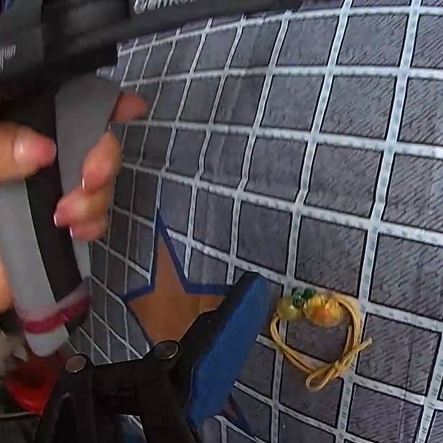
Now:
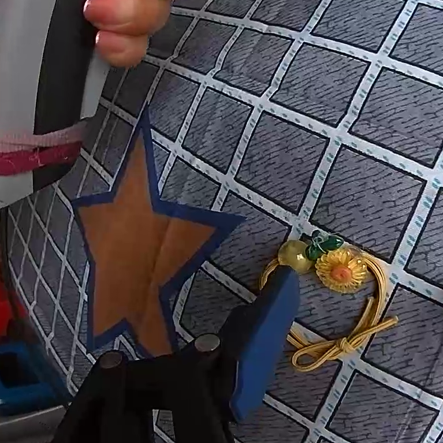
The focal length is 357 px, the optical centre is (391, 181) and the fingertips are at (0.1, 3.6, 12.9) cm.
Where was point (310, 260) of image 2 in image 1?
[298, 308]
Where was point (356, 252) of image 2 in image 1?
[329, 295]
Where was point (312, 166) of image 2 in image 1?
[285, 236]
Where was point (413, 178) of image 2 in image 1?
[357, 230]
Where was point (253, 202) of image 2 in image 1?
[253, 272]
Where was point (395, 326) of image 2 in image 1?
[372, 345]
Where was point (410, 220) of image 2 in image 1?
[363, 263]
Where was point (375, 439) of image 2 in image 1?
[383, 434]
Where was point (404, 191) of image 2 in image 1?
[353, 241]
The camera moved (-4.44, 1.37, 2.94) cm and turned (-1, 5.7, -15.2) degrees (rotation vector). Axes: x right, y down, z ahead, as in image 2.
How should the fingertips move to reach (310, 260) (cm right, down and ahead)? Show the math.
Same point in image 1: (298, 308)
Lens distortion: too large to triangulate
Depth by eye ≈ 12.9 cm
Right of the camera ≈ -3.1 cm
Down from the camera ≈ 3.0 cm
Offset = (right, down, depth) - fingertips = (-3.1, 3.0, 12.9) - (0.1, 3.6, 12.9) = (-3.2, -0.6, 0.0) cm
Between the fingers? maybe
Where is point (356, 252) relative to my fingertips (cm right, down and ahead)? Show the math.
Same point in image 1: (329, 295)
Lens distortion: small
Corrected for the turn = (329, 295) rotated by (1, -5.7, 15.2) degrees = (265, 266)
Disparity in x = 265 - 356 = -91 px
Pixels from centre = 265 - 391 = -126 px
Depth = (focal length * move right - pixels from centre * move ahead) / disparity = (357 * (-4.44) - (-126) * 2.94) / (-91) = (-1585.08 - (-370.44)) / (-91) = -1214.64 / (-91) = 13.3 cm
Right of the camera = (x - centre x) * depth / focal length = (356 - 391) * 13.3 / 357 = -1.3 cm
Down from the camera = (y - centre y) * depth / focal length = (252 - 181) * 13.3 / 357 = 2.6 cm
Offset = (right, down, depth) - fingertips = (-1.3, 2.6, 13.3) - (0.1, 3.6, 12.9) = (-1.4, -1.0, 0.4) cm
Between the fingers? maybe
